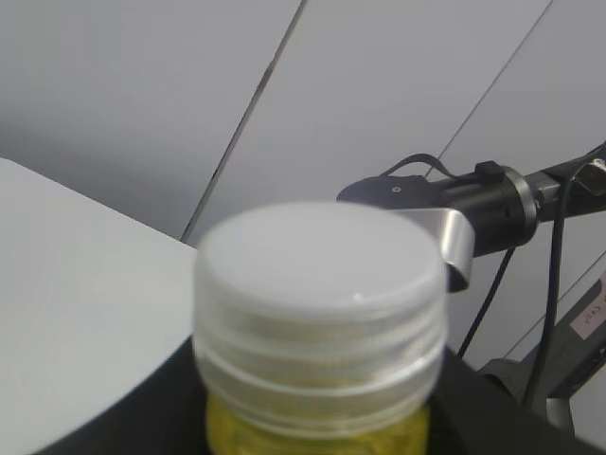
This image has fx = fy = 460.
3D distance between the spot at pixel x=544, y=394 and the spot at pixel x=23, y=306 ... 51.4 centimetres
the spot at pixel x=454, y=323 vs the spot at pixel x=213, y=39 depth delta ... 24.6 centimetres
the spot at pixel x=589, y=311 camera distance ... 41.4 centimetres
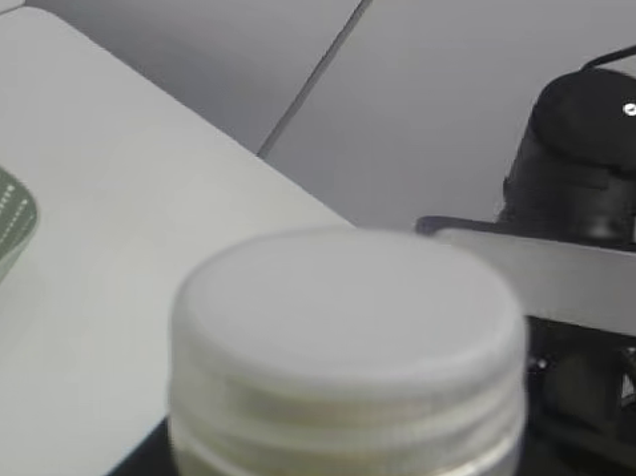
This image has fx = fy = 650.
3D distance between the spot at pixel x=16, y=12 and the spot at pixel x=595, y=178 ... 61.8 centimetres
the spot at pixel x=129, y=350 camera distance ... 47.0 centimetres
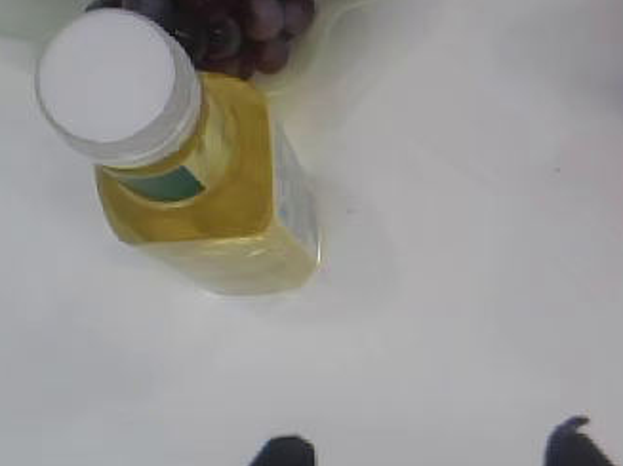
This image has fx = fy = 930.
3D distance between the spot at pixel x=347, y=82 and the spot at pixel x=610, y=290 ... 16.2 centimetres
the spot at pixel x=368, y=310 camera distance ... 43.7 centimetres
